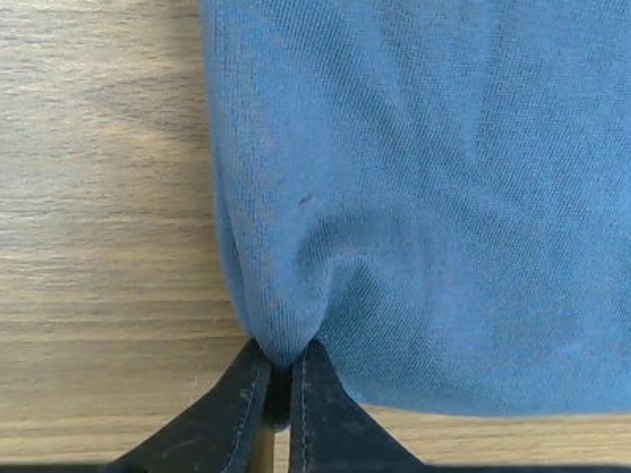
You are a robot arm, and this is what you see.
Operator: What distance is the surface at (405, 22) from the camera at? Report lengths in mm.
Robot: 120 millimeters.
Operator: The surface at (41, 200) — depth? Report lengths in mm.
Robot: 127 millimeters.
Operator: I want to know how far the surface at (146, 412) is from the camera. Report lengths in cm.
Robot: 15.3 centimeters.
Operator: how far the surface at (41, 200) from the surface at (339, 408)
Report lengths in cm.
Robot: 7.5 centimeters.
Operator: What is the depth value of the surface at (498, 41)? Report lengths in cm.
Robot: 12.4 centimeters.
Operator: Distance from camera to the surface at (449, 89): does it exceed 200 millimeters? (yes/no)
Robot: No.
